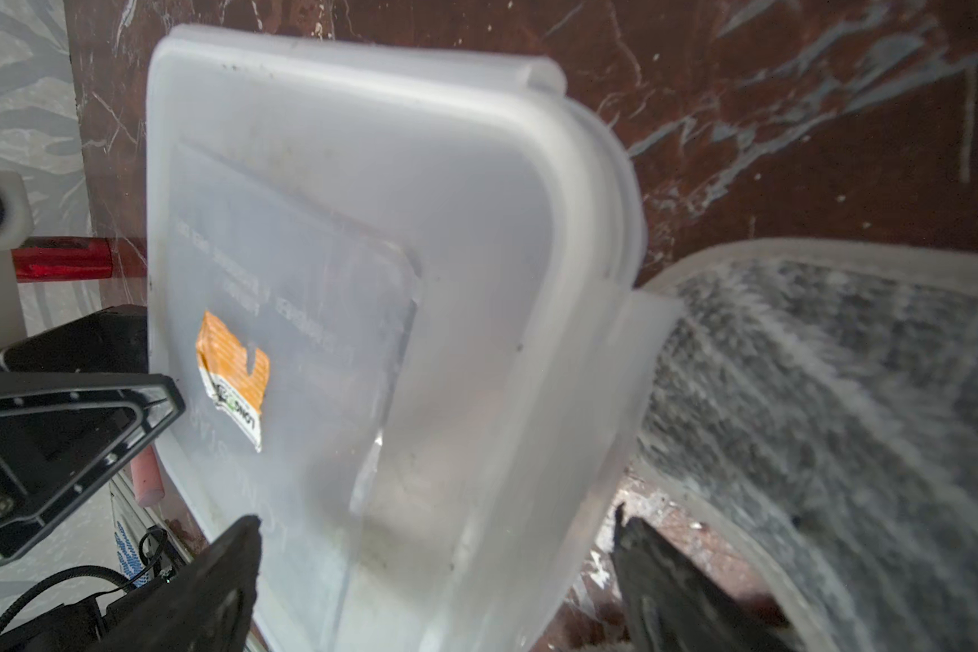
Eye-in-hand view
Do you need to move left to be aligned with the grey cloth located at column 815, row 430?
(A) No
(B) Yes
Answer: A
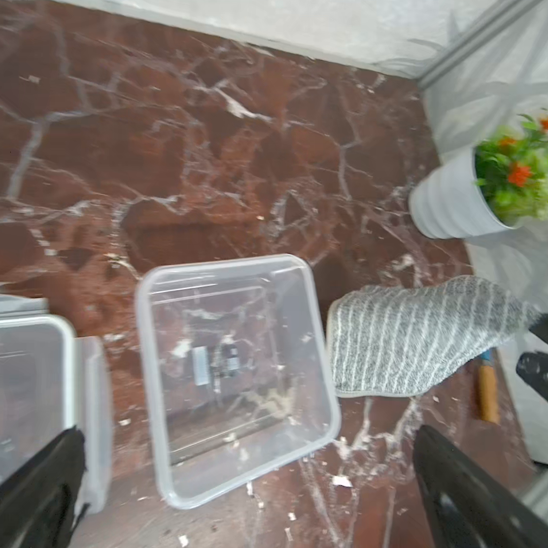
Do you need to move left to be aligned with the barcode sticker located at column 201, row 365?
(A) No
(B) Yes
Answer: B
